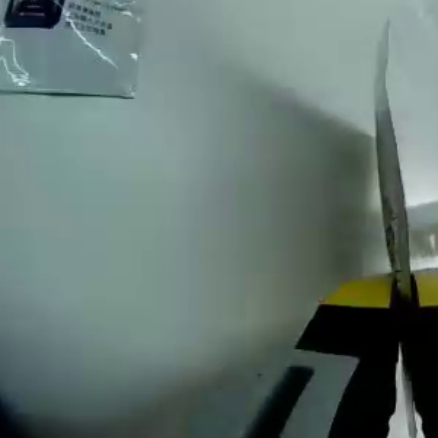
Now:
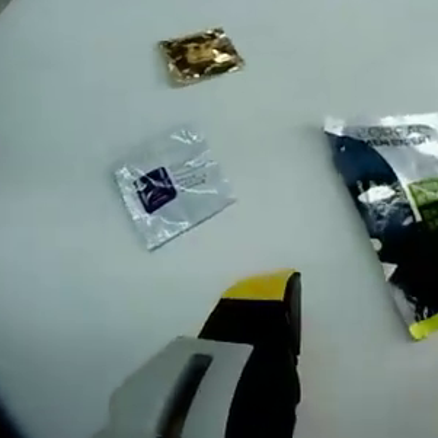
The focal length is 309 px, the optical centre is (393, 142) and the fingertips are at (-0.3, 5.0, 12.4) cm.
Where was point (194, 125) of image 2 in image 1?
out of view
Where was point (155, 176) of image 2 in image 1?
out of view
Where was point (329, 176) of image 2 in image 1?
[252, 142]
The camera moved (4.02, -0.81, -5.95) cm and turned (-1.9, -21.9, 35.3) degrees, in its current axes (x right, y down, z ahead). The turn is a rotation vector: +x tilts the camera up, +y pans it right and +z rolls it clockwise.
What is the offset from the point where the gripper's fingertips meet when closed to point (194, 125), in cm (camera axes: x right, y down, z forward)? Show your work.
Same point in image 1: out of view, so can't triangulate
Estimated depth ~ 16.8 cm
Right of the camera ~ -12.8 cm
Down from the camera ~ -1.0 cm
From the fingertips = (right, down, depth) - fingertips = (-12.8, -1.0, 16.8) - (-0.3, 5.0, 12.4) = (-12.5, -6.0, 4.4) cm
Is that point where the fingertips would close? no
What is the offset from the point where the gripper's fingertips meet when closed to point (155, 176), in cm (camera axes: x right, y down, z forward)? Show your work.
Same point in image 1: out of view, so can't triangulate
Estimated depth ~ 13.6 cm
Right of the camera ~ -13.6 cm
Down from the camera ~ 1.9 cm
From the fingertips = (right, down, depth) - fingertips = (-13.6, 1.9, 13.6) - (-0.3, 5.0, 12.4) = (-13.3, -3.1, 1.2) cm
Is that point where the fingertips would close? no
